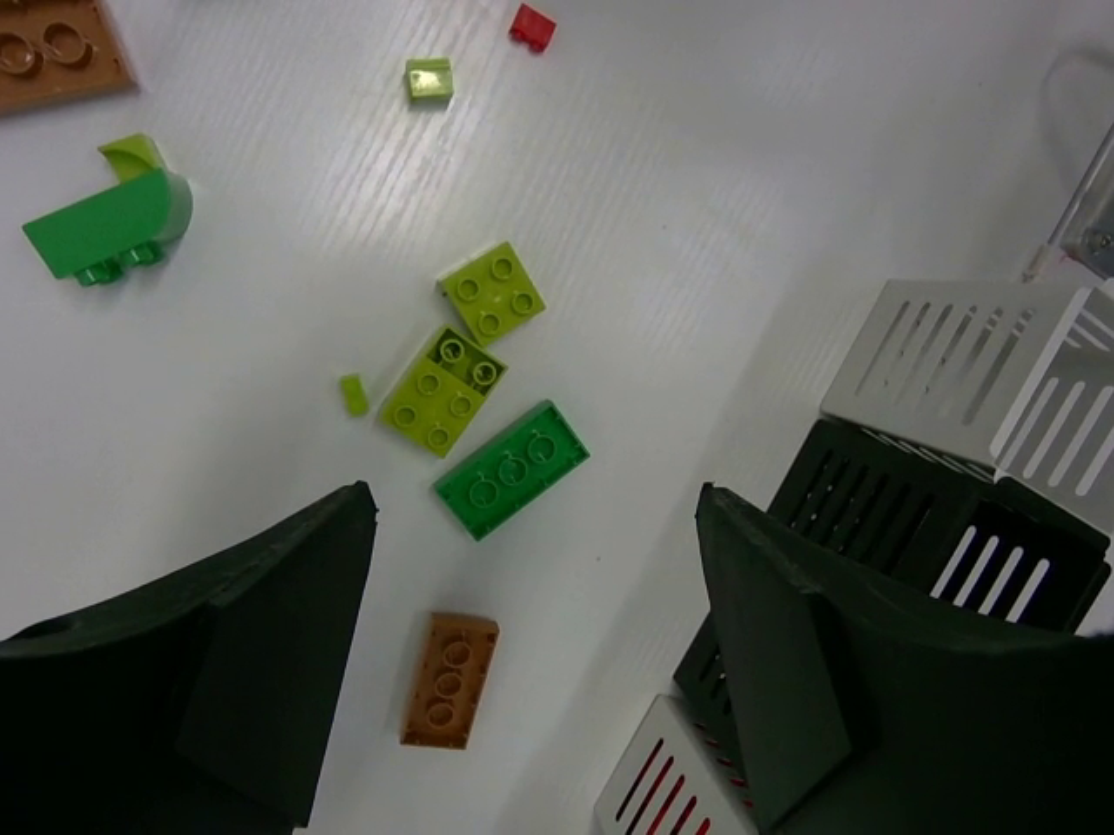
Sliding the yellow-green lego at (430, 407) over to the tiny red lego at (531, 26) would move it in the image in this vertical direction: up.
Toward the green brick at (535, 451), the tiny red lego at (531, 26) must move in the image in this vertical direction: down.
